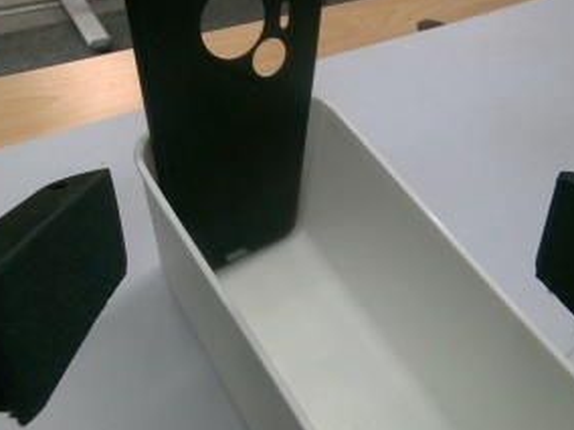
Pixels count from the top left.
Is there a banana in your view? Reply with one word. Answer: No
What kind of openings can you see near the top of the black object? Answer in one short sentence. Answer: It has round holes of different sizes and a small narrow slot.
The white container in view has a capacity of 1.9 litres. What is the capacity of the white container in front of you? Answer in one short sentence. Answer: The white container has a capacity of 1.9 litres.
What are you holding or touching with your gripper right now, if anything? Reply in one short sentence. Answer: My gripper isn't holding anything; its jaws are open and apart.
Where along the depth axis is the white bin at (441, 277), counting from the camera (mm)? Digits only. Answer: 185
